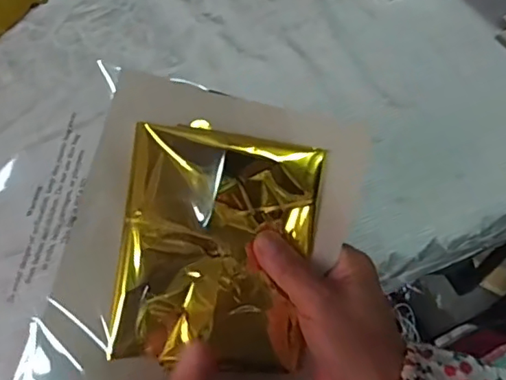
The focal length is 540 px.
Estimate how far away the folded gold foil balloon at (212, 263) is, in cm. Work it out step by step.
Edges: (198, 126), (171, 367)
Physical size: about 14.6 cm
Size in the image = sqrt((198 - 171)^2 + (367 - 126)^2) = 243 px
Distance from the camera = focal length * physical size / size in the image = 540 * 14.6 / 243 = 32.4 cm
